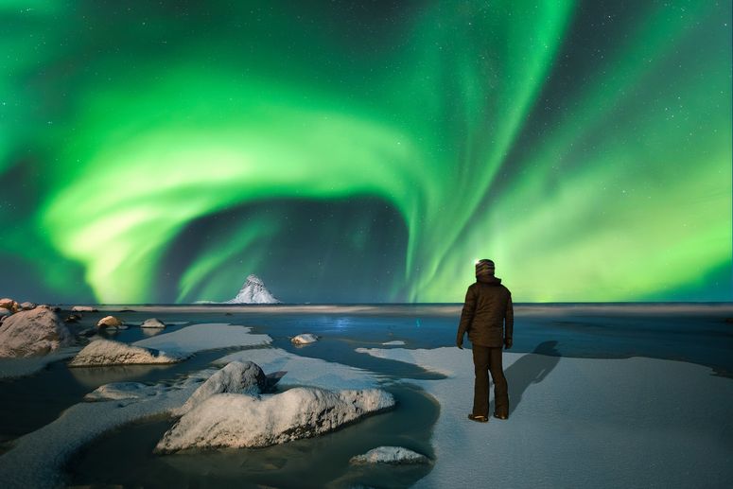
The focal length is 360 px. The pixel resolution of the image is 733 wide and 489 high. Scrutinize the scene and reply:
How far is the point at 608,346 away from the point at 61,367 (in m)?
21.9

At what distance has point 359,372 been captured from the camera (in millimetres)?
10664

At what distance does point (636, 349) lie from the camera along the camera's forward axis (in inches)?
625

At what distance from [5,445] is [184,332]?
1965 cm

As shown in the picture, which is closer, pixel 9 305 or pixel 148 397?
pixel 148 397

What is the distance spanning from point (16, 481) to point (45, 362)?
10446 millimetres

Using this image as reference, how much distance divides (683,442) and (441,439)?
346 cm

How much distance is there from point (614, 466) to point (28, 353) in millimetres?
18287

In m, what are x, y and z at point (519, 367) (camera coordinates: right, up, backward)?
(4.65, -3.73, -10.91)

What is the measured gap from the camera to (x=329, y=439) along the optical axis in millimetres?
5555

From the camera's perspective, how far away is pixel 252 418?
5410 mm

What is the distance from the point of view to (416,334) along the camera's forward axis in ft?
78.3

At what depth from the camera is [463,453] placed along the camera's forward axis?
4949mm

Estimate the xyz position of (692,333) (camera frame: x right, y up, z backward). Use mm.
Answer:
(22339, -6086, -24594)

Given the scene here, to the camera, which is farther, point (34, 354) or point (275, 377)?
point (34, 354)

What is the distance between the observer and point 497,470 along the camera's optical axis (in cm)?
445

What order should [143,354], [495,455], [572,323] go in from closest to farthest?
[495,455] → [143,354] → [572,323]

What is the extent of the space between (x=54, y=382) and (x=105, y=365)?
2.28 m

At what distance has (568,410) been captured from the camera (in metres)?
6.84

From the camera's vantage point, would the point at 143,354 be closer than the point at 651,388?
No

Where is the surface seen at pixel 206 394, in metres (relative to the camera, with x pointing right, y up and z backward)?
(-2.96, -2.79, -6.66)

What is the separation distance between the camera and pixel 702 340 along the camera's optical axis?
64.5 ft

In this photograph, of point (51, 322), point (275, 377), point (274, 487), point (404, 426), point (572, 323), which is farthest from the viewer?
point (572, 323)
